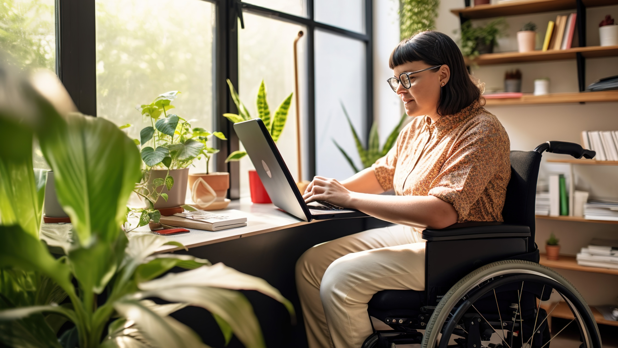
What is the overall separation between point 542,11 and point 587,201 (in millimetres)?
1189

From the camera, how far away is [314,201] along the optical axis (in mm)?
1609

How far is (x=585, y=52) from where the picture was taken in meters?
2.56

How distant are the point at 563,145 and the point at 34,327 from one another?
157cm

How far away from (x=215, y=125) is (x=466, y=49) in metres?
1.69

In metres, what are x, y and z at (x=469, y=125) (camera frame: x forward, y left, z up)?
(1.47, -0.53, 0.16)

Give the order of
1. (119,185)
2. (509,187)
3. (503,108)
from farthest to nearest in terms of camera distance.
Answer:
(503,108)
(509,187)
(119,185)

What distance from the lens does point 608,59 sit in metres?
2.65

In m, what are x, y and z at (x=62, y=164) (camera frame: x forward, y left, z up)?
(0.76, 0.42, 0.02)

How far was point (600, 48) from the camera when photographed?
2457 millimetres

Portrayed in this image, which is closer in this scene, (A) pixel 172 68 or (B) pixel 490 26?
(A) pixel 172 68

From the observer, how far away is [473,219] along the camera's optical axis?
1.45 metres

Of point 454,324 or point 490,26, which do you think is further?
point 490,26

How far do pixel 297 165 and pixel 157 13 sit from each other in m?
0.95

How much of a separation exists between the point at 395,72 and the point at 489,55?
144 cm

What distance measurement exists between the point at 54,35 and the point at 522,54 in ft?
7.90

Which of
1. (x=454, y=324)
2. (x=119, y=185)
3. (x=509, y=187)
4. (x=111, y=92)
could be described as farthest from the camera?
(x=111, y=92)

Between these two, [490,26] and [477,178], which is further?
[490,26]

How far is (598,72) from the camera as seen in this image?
8.78ft

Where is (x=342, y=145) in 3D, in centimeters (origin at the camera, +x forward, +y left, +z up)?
(314, -23, 20)

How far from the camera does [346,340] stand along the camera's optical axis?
1.39 m

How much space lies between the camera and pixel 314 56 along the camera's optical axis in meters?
2.79

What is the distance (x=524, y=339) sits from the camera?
135 centimetres
